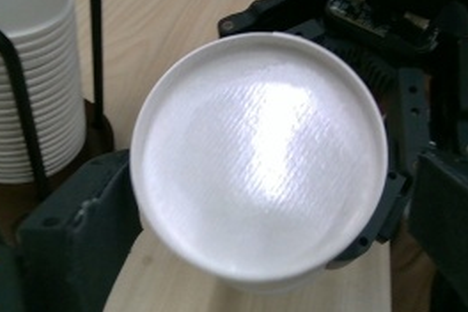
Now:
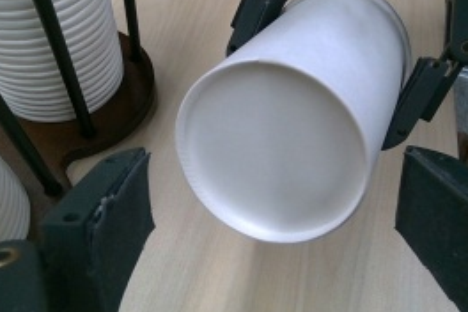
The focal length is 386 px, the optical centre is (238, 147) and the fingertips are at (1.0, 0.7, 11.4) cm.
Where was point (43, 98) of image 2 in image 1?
[2, 161]
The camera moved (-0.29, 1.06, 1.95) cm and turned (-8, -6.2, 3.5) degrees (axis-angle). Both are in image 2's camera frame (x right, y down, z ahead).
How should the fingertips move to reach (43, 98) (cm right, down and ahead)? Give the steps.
Match in image 1: (2, 161)
Lens distortion: small
Without the rotation = (2, 161) rotated by (8, 6.2, -3.5) degrees = (55, 120)
Disparity in y = 120 − 98 = 22 px
Pixels from centre = 120 − 147 = -27 px
Depth = (focal length × move down − pixels from centre × move ahead) / disparity = (386 × 1.06 − (-27) × 1.95) / 22 = (409.16 − (-52.65)) / 22 = 461.81 / 22 = 21.0 cm
Right of the camera = (x − centre x) × depth / focal length = (43 − 238) × 21.0 / 386 = -10.6 cm
Down from the camera = (y − centre y) × depth / focal length = (98 − 147) × 21.0 / 386 = -2.7 cm
Offset = (right, down, depth) − fingertips = (-10.6, -2.7, 21.0) − (1.0, 0.7, 11.4) = (-11.6, -3.4, 9.6) cm
Between the fingers? no
